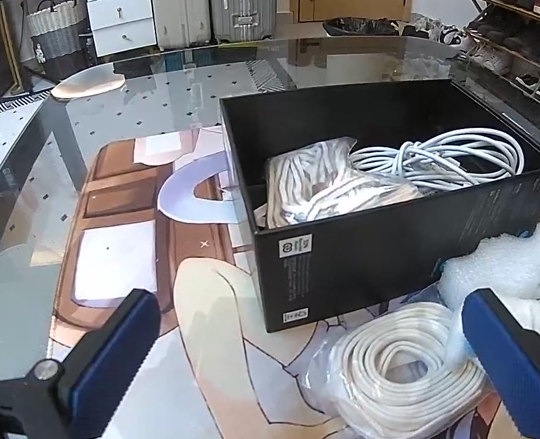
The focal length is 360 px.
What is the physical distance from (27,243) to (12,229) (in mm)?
30

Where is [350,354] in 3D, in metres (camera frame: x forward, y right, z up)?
(0.148, 0.034, -0.060)

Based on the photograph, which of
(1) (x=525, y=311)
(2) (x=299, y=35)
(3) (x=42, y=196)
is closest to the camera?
(1) (x=525, y=311)

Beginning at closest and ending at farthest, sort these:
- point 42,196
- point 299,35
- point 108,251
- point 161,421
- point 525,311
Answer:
point 525,311, point 161,421, point 108,251, point 42,196, point 299,35

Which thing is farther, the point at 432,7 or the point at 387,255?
the point at 432,7

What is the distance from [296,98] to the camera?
220 millimetres

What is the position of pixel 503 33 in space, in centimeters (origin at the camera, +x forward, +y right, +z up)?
(129.6, 111.0, 88.8)

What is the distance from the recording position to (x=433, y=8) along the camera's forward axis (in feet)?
6.59

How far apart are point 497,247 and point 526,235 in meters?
0.03

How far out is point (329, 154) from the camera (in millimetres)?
212

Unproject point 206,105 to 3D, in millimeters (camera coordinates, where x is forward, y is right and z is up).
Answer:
(374, -70, 122)

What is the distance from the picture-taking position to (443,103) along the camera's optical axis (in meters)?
0.25

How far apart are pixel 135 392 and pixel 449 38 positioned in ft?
7.27

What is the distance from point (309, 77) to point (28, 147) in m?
0.36

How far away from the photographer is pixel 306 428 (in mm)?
143

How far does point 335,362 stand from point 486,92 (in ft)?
1.43

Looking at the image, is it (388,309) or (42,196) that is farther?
(42,196)

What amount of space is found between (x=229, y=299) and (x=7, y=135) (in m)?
1.68

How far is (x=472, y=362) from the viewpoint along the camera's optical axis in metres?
0.14

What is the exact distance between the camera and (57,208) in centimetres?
25.9

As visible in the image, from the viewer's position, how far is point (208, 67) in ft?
1.53

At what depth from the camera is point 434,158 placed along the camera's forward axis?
0.616 ft

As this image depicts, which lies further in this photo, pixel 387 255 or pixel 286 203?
pixel 286 203
